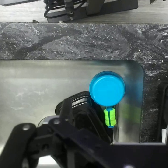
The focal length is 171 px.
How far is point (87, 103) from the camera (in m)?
0.552
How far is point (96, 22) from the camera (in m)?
1.140
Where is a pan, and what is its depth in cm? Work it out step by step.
Location: (107, 89)
Endpoints: (89, 93), (118, 102)
Size in pixels = √((118 - 89)² + (102 - 93)²) = 30 px
Physical size ≈ 9.7 cm
Depth = focal length × physical size / size in pixels = 171 × 9.7 / 30 = 55.3 cm
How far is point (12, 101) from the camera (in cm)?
58.9
